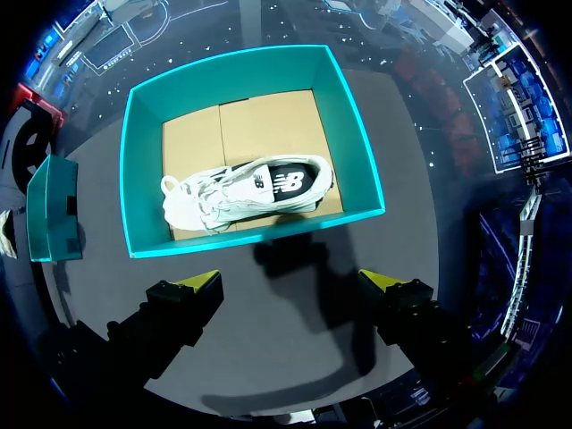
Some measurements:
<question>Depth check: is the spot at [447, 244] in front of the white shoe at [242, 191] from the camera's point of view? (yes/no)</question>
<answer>No</answer>
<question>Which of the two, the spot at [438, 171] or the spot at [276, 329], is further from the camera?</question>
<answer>The spot at [438, 171]</answer>
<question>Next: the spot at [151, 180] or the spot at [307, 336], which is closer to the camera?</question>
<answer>The spot at [151, 180]</answer>
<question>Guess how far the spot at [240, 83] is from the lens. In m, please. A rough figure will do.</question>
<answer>0.31 meters</answer>
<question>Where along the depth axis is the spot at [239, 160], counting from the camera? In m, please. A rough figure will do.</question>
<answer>0.35 meters</answer>
